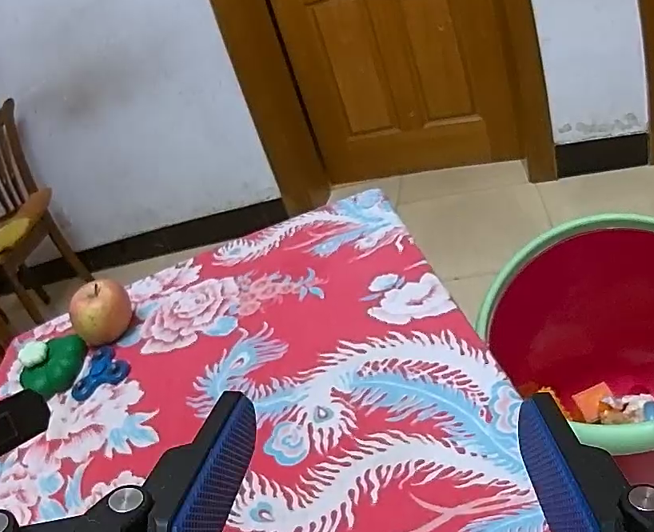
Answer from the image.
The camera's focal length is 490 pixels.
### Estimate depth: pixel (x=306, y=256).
51 centimeters

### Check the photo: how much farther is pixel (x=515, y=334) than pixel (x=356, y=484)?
17 centimeters

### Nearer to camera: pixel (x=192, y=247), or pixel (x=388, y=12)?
pixel (x=388, y=12)

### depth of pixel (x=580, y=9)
121 centimeters

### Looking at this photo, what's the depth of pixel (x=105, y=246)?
210 centimeters

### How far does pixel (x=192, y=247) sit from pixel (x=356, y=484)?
185 centimeters

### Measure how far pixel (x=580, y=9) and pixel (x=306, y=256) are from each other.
130 centimeters

